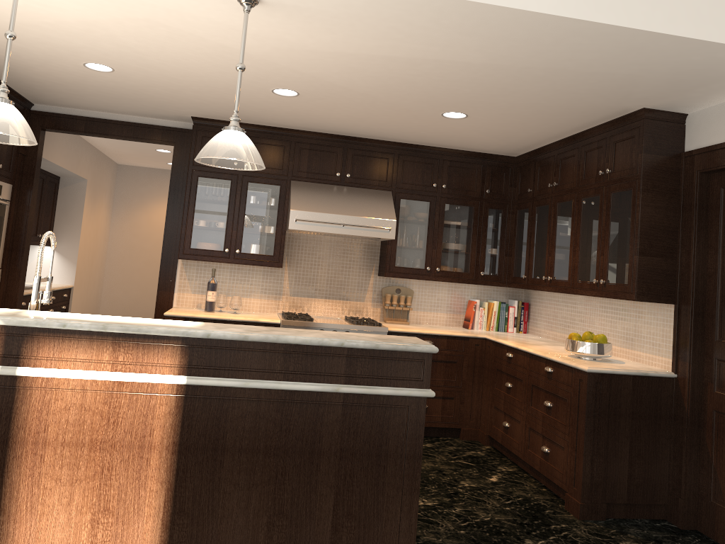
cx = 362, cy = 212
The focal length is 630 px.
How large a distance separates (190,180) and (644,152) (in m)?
3.62

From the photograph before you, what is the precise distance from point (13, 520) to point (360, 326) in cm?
320

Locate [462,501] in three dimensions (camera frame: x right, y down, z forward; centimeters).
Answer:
(63, 181, 392)

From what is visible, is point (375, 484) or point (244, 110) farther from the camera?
point (244, 110)

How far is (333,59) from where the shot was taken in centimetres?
365

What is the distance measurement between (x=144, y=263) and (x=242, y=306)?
383cm

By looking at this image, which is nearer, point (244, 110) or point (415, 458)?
point (415, 458)

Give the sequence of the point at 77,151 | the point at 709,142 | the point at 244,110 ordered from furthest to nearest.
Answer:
1. the point at 77,151
2. the point at 244,110
3. the point at 709,142

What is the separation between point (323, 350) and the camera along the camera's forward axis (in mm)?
2579

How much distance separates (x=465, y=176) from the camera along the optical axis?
5933 millimetres

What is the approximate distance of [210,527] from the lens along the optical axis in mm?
2457

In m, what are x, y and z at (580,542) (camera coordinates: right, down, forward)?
(1.20, 1.82, 3.45)

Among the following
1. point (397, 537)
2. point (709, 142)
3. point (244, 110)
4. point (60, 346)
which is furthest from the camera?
point (244, 110)

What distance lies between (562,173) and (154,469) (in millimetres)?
3863

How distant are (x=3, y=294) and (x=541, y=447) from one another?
14.9ft

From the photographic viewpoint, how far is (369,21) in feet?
10.0

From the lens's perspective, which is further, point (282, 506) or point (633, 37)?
point (633, 37)

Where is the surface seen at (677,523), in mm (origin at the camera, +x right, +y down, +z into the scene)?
(1917, 1893, 3807)

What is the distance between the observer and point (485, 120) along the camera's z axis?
4737mm

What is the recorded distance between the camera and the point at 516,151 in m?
5.76

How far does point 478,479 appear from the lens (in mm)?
4366

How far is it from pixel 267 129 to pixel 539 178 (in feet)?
8.05

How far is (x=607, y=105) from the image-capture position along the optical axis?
4.10m
